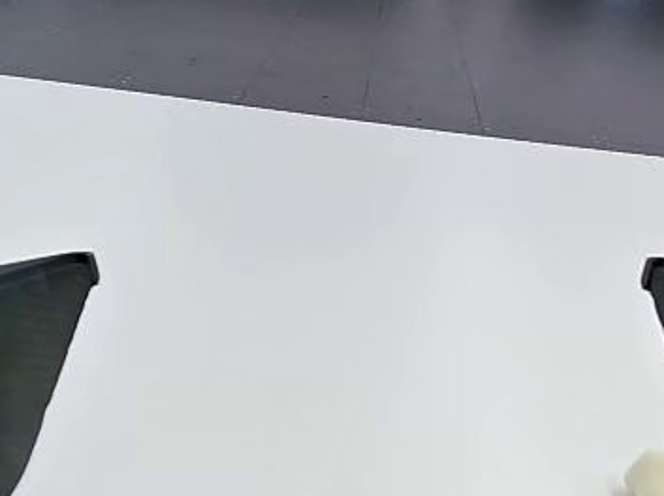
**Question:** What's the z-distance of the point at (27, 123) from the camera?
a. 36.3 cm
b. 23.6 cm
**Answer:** a

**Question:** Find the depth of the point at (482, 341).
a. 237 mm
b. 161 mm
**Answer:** a

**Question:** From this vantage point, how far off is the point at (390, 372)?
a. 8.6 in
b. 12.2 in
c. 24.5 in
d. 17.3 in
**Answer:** a

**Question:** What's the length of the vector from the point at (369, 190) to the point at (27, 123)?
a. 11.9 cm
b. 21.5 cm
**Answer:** b

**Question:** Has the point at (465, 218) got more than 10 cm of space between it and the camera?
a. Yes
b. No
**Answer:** a

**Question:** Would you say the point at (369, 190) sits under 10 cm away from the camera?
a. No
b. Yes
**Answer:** a

